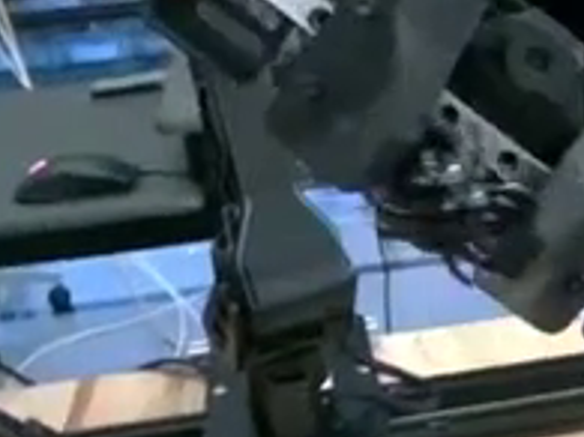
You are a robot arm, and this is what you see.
What's the camera's distance to the spot at pixel (528, 28) (centimetres)? Leave out the unit.
26.4
Give me the range from the camera to the spot at pixel (205, 435). I need it in centimetres. Leave out the unit.
66.9
Give me the range from the camera to the spot at pixel (330, 118). I need it in centimetres. Leave out the unit.
24.9
I want the depth gap: how far behind the spot at pixel (552, 303) is the spot at pixel (363, 381) (centimetres)? Leave out the unit.
42.4
What's the distance to the spot at pixel (73, 327) from the camera position (centimetres)? Leave out the unit.
288.0
In this picture, how far from the camera is the spot at pixel (169, 309) (centimetres)? Leave out the unit.
289.6
